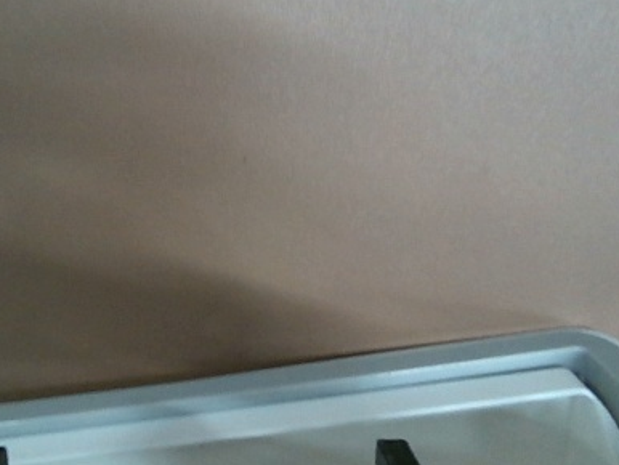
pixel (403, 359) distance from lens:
19.9 centimetres
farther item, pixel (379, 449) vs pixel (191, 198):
pixel (191, 198)
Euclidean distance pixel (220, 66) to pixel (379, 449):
10.3 centimetres
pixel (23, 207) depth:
17.1 centimetres
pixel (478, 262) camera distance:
19.7 centimetres
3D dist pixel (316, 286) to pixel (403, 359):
3.6 centimetres
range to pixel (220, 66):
16.3 centimetres
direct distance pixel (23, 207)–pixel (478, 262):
13.7 centimetres
